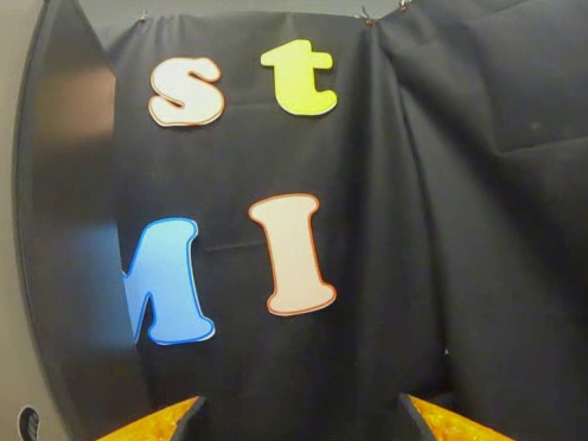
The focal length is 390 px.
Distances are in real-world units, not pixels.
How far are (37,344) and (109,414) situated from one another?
0.182 metres

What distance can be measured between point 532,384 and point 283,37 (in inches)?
46.17

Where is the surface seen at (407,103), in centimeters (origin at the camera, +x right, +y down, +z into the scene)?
(29.7, -35.6, 93.9)

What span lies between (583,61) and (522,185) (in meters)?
0.316

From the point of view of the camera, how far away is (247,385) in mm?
827

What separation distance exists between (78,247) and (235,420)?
64.8 centimetres

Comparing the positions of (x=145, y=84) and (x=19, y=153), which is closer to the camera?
(x=19, y=153)

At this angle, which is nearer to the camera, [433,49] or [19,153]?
[19,153]

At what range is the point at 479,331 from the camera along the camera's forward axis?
701 mm

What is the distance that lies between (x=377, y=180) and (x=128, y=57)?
2.441ft

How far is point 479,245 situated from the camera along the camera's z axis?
0.725 metres

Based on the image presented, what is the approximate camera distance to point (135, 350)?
60.4cm

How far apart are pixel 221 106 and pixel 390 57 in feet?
1.700

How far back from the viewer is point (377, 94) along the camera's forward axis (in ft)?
3.235

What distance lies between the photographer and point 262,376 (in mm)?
838

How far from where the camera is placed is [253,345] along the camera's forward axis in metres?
0.849

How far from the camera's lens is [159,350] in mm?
775

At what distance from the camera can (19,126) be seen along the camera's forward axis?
0.984 feet

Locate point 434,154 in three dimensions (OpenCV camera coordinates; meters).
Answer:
(0.330, -0.180, 0.847)

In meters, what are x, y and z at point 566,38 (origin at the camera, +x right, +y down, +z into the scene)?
(0.520, -0.416, 0.520)
